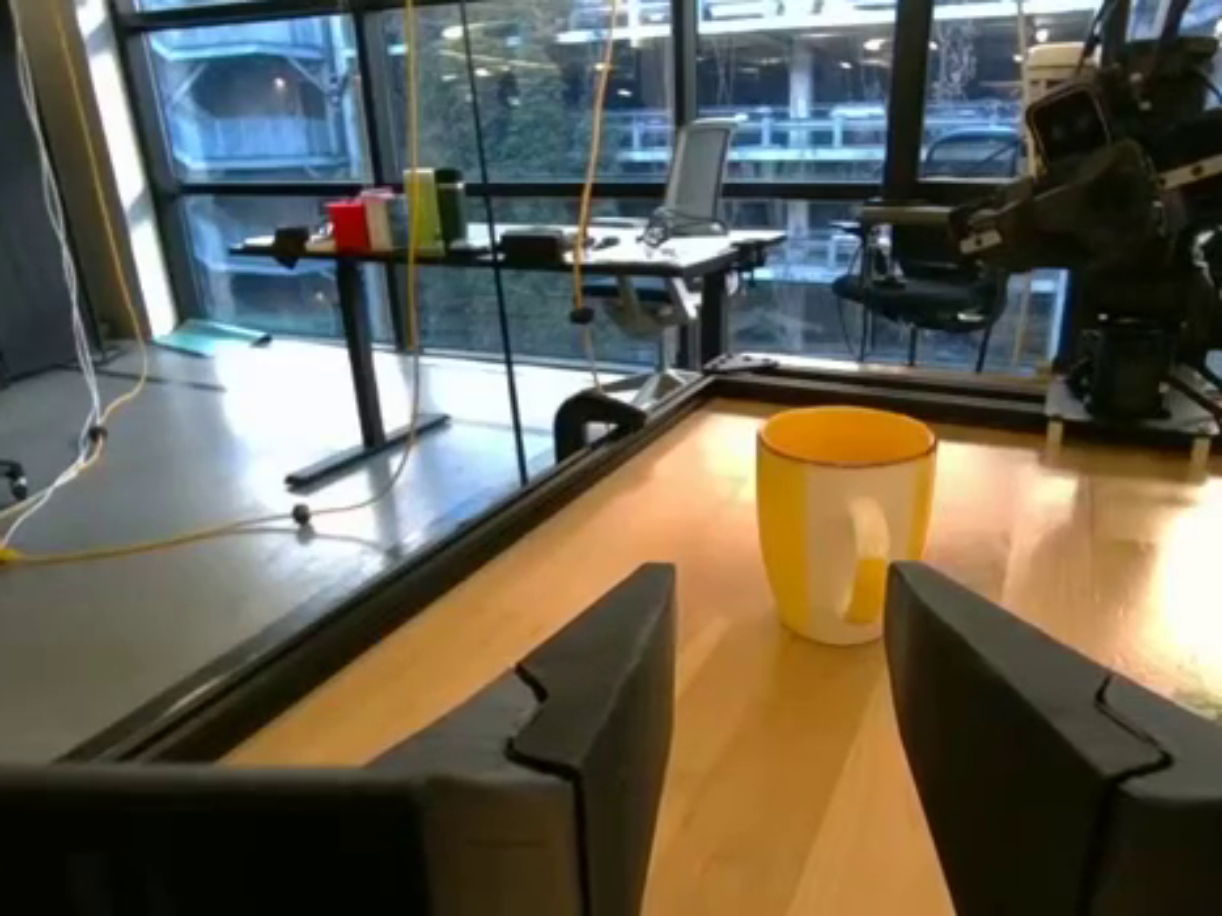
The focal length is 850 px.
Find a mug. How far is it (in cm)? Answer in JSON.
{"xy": [841, 532], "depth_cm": 38.4}
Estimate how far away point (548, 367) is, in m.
3.635
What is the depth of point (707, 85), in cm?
311.7
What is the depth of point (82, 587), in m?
2.238
